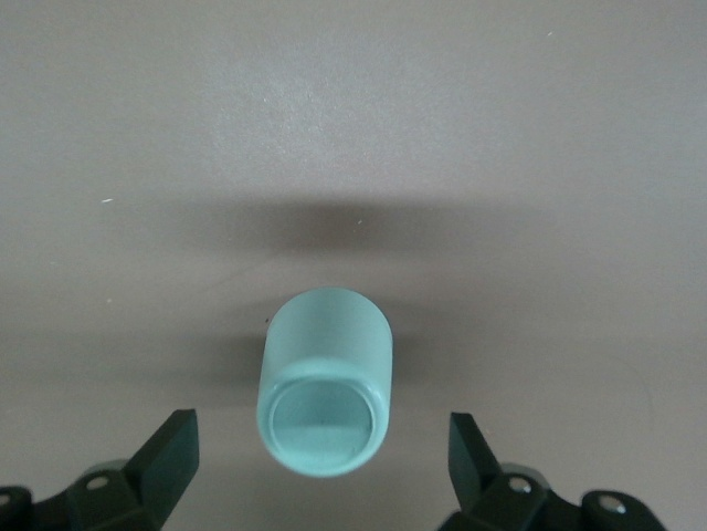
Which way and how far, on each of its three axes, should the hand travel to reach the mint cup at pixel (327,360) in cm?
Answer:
0.1 cm to the left, 1.9 cm up, 1.8 cm forward
